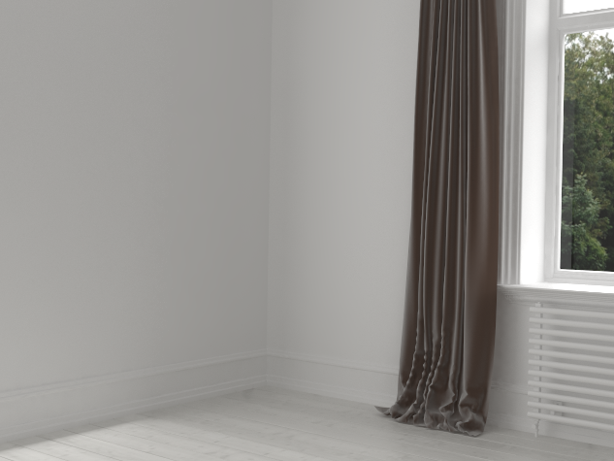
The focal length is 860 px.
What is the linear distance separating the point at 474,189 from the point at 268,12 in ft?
5.68

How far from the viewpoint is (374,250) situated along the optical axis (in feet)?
15.0

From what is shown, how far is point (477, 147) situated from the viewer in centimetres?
406

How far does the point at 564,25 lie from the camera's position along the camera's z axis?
4.26m

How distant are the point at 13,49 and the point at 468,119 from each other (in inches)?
81.8

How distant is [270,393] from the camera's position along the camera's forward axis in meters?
4.77

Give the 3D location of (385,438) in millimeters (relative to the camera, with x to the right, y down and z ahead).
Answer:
(350, 927, 3849)

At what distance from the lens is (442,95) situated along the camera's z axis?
13.7 feet

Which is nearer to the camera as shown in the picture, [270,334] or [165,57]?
[165,57]

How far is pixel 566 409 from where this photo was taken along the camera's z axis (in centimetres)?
381

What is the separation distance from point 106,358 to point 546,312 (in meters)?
2.06

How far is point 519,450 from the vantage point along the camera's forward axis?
369 cm

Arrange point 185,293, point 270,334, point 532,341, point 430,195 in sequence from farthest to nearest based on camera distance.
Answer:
1. point 270,334
2. point 185,293
3. point 430,195
4. point 532,341

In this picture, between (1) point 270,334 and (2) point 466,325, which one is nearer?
(2) point 466,325

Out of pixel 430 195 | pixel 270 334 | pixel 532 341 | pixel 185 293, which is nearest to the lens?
pixel 532 341

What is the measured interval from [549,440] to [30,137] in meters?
2.66

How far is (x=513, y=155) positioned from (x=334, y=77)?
114cm

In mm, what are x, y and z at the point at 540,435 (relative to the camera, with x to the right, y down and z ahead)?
(1070, 938, 3963)

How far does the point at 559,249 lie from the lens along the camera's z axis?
4.31 metres

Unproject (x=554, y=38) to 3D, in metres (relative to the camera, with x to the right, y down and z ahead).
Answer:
(1.23, -0.95, 4.29)

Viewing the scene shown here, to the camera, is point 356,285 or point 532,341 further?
point 356,285

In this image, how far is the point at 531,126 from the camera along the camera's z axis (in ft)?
13.6

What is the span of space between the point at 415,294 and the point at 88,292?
5.19 feet
